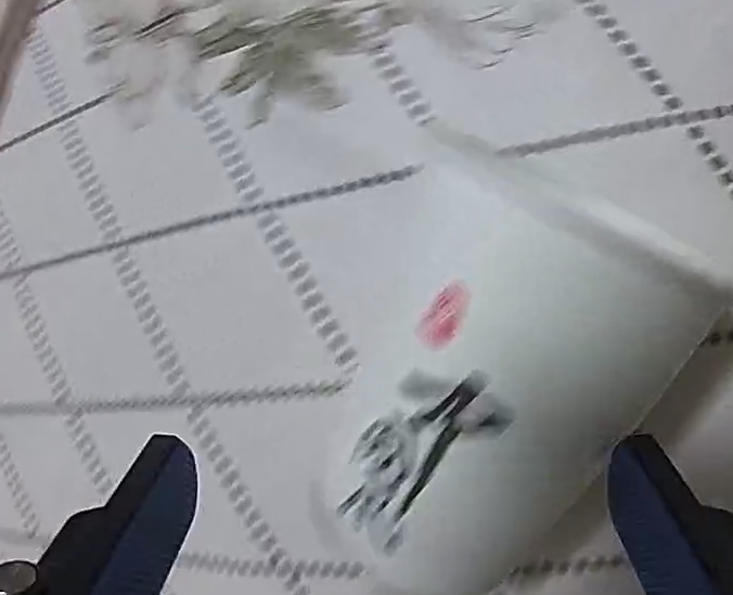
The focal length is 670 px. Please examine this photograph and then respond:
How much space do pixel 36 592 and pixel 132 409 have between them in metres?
0.177

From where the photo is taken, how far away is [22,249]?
0.272m

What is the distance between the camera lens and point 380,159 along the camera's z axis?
0.203 m

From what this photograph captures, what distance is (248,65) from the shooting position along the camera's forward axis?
0.223m

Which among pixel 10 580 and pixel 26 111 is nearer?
pixel 10 580

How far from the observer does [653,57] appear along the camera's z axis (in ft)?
0.555

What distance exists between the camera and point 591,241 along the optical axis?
0.380ft

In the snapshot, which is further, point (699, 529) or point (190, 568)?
point (190, 568)

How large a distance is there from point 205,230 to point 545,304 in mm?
142

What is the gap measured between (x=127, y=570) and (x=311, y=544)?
136mm

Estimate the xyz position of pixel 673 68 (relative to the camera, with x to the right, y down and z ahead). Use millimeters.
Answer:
(87, -65, 167)

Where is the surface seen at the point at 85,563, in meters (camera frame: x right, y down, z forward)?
(-0.039, 0.036, 0.080)

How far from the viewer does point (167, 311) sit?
237mm

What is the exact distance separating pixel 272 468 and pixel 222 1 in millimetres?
170

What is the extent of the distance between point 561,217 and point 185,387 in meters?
0.161

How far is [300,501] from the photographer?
21.5 cm

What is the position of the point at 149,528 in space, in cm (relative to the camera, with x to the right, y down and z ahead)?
(-3.4, 3.6, 9.5)

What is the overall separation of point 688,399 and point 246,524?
5.97 inches

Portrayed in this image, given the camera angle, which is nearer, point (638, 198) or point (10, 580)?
point (10, 580)

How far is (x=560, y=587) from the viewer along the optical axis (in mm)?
181

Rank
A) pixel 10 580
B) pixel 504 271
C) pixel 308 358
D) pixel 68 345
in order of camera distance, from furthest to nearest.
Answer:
pixel 68 345 > pixel 308 358 > pixel 504 271 > pixel 10 580

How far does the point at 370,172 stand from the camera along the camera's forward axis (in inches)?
8.05

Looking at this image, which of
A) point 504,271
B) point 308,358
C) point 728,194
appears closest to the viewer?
point 504,271
